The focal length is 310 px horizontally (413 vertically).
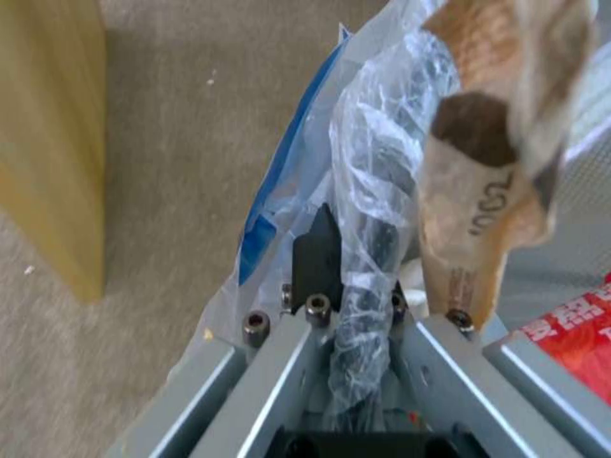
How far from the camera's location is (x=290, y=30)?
71.2 cm

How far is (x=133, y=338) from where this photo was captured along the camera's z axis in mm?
412

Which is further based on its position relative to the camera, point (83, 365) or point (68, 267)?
point (83, 365)

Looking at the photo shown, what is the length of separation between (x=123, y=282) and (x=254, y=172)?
0.240 meters

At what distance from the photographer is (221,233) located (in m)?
0.491

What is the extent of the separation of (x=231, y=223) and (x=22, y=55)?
11.34 inches

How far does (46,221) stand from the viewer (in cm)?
29.4

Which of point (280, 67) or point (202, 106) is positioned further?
point (280, 67)

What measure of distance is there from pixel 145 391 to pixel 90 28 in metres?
0.407

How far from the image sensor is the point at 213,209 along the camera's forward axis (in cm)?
50.3

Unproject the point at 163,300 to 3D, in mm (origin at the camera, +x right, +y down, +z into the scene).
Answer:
(-200, 72, 437)

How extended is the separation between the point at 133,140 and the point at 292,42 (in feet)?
1.232

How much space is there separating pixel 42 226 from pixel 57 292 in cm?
16.2

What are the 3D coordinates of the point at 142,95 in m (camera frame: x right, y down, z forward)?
(-0.295, -0.187, 0.559)

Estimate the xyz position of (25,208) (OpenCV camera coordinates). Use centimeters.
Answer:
(-24.7, -1.6, 26.9)

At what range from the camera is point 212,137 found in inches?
21.82

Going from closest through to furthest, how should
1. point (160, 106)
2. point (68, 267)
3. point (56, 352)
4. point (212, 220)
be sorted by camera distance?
1. point (68, 267)
2. point (56, 352)
3. point (212, 220)
4. point (160, 106)

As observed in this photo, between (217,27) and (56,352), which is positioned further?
(217,27)

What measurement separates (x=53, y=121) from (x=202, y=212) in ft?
0.712

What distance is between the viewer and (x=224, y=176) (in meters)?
0.529

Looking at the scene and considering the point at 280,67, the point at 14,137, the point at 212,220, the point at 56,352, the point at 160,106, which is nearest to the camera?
the point at 14,137

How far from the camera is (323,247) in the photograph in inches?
4.93

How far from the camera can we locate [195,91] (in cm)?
58.5
